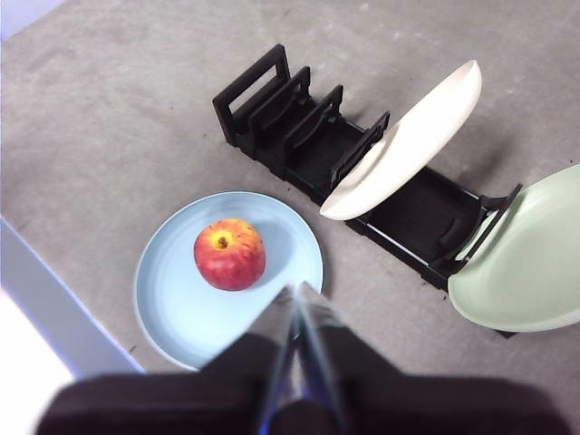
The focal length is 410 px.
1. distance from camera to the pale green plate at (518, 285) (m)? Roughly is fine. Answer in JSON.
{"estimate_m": 0.36}
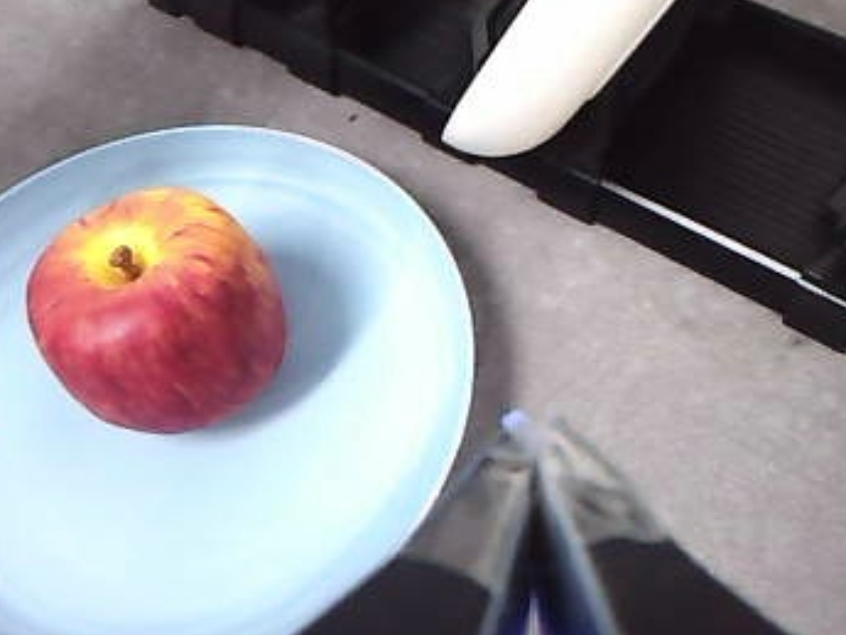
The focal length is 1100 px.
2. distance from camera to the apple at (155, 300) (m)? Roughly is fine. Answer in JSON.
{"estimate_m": 0.31}
